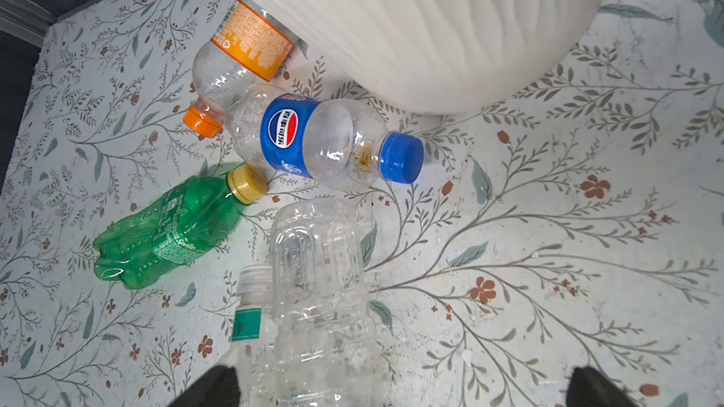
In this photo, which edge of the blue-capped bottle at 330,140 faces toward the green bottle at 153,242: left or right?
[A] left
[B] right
A

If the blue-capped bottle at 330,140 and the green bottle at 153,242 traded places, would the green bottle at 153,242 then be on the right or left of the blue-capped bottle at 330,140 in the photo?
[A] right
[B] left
A

